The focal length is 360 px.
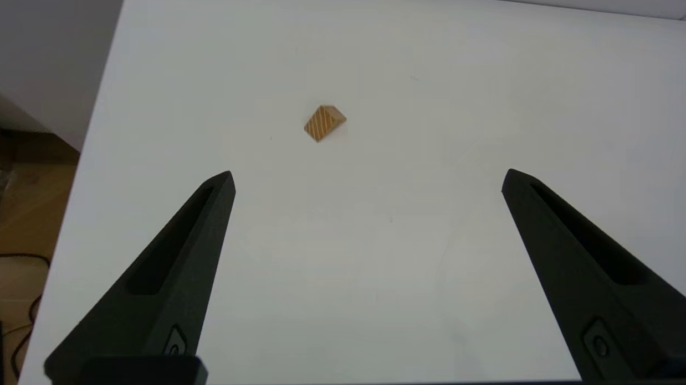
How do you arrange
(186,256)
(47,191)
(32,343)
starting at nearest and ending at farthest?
1. (186,256)
2. (32,343)
3. (47,191)

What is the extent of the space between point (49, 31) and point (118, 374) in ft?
2.566

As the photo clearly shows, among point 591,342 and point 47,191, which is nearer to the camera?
point 591,342

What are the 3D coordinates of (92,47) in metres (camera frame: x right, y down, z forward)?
(-0.448, -0.259, 0.643)

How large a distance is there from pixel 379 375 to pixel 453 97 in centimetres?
33.7

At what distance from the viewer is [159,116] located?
399 millimetres

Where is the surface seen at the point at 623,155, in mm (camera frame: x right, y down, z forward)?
(369, -49, 460)

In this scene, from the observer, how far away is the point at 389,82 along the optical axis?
45.3cm

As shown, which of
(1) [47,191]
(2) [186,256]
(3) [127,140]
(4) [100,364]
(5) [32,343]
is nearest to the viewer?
(4) [100,364]

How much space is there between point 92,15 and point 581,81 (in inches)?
29.53

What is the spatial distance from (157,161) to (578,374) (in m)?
0.491

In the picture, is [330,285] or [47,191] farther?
[47,191]

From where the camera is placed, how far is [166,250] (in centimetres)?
8.7

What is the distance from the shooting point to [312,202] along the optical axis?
0.387 meters

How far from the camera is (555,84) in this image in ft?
1.594

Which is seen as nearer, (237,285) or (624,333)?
(624,333)

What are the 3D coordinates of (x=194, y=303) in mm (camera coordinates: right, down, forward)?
(-35, 26, 84)

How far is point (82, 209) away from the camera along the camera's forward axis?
35.6 cm

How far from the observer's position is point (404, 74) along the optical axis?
0.459 metres

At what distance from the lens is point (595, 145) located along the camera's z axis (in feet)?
1.509

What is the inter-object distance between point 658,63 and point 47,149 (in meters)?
1.534

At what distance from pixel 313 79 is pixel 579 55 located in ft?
1.277

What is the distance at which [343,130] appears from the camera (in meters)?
0.422
